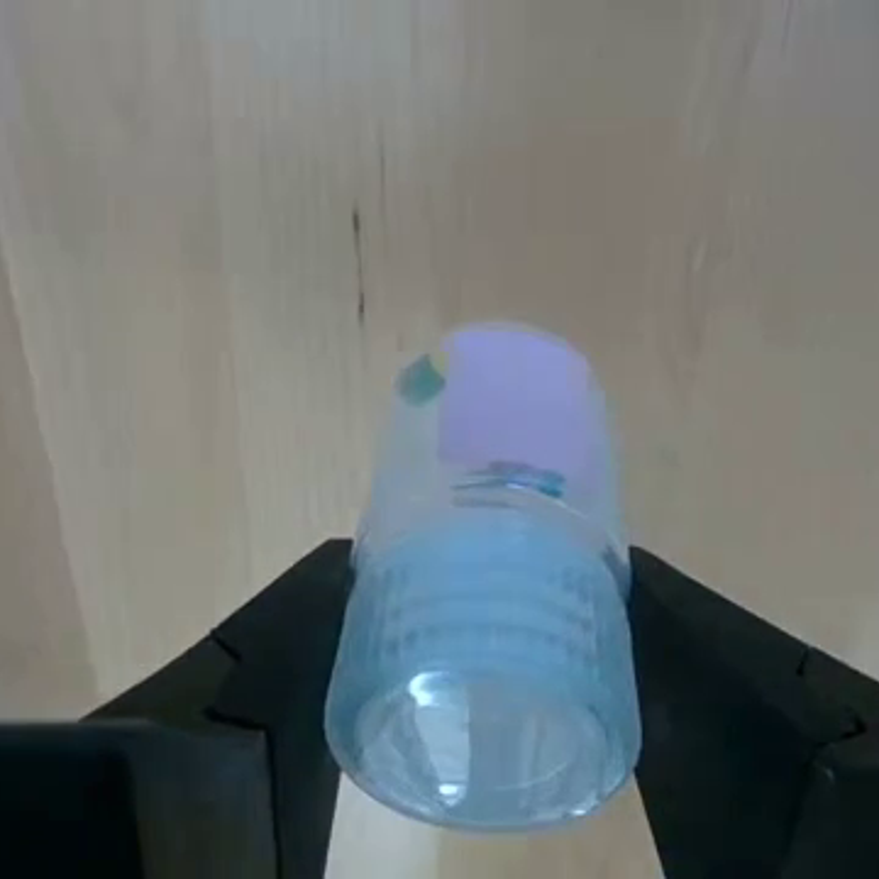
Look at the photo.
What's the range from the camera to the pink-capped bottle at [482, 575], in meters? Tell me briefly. Seen from the camera, the pink-capped bottle at [482, 575] lies at a depth of 0.079 meters.
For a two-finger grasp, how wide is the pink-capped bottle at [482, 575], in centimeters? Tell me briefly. A gripper closing on the pink-capped bottle at [482, 575] needs an opening of about 3.1 centimeters.
